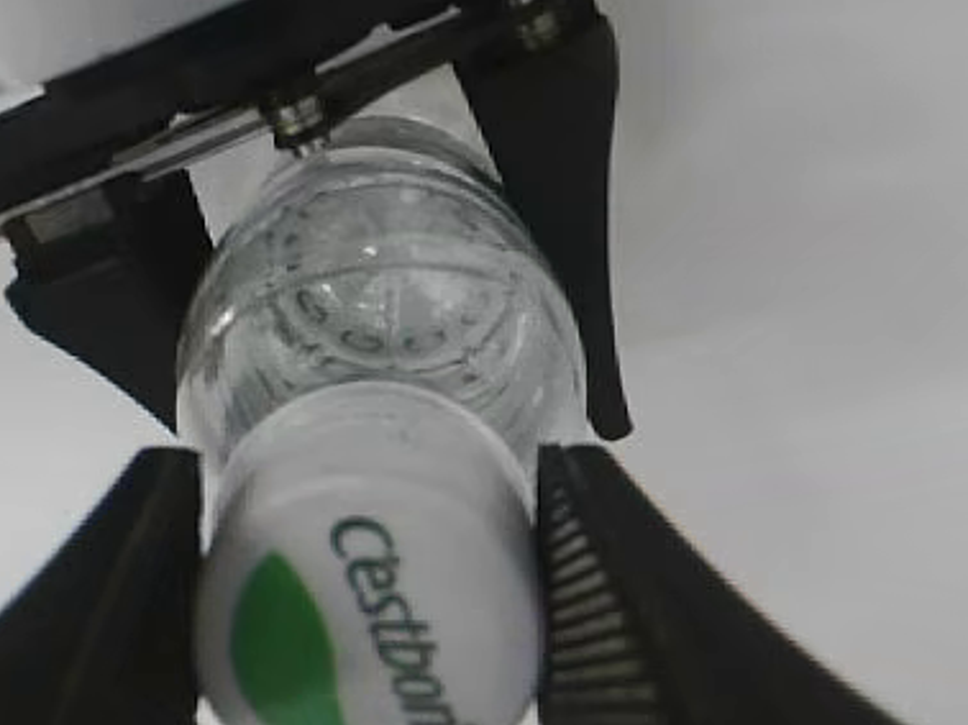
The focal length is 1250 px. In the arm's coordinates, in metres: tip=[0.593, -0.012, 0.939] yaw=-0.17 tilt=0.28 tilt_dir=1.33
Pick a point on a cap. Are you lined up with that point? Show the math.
Cap: at (367, 636)
Spot straight below the gripper: (373, 541)
Offset right in the picture ~ -0.001 m
Offset up in the picture ~ -0.002 m
Picture right, in the arm's axes = (cos(yaw), sin(yaw)) = (cos(-0.17), sin(-0.17)) = (0.986, -0.169)
Picture up, in the arm's axes = (-sin(yaw), cos(yaw)) = (0.169, 0.986)
Move = offset right * picture right + offset up * picture up = -0.001 * (0.986, -0.169) + (-0.002) * (0.169, 0.986) = (-0.001, -0.002) m
New position = tip + move = (0.593, -0.012) + (-0.001, -0.002) = (0.592, -0.014) m
Length of the move = sqrt((-0.001)**2 + (-0.002)**2) = 0.002 m
Lined up (within 0.02 m)? 0.002 < 0.02, so yes
